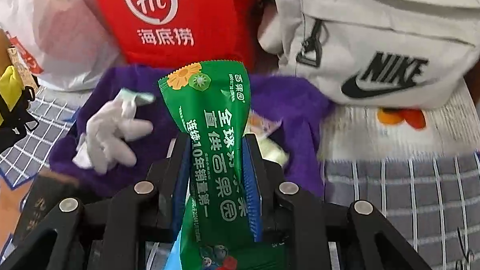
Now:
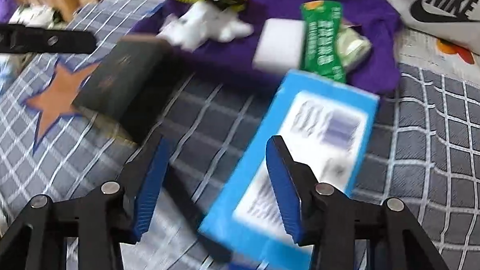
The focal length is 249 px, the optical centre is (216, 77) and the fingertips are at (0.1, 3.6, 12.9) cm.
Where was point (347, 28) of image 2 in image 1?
[262, 137]
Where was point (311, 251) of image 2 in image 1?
out of view
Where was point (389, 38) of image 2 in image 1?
[311, 139]
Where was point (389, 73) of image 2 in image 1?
[311, 184]
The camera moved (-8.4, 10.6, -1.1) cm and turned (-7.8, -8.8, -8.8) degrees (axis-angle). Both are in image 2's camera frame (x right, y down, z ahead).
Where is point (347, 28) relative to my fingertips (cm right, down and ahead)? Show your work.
Same point in image 1: (262, 137)
Lens distortion: too large to triangulate
Depth by eye: about 28.0 cm
Right of the camera: about 16.6 cm
Down from the camera: about -6.2 cm
Offset = (right, down, depth) - fingertips = (16.6, -6.2, 28.0) - (0.1, 3.6, 12.9) = (16.5, -9.8, 15.1) cm
If I closed now, would that point be between the fingertips? no
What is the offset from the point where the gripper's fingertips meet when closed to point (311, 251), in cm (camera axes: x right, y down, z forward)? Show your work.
Same point in image 1: out of view, so can't triangulate
Depth by eye: about 12.2 cm
Right of the camera: about 6.1 cm
Down from the camera: about 11.1 cm
Offset = (right, down, depth) - fingertips = (6.1, 11.1, 12.2) - (0.1, 3.6, 12.9) = (6.0, 7.5, -0.7) cm
If I closed now, would that point be between the fingertips? no
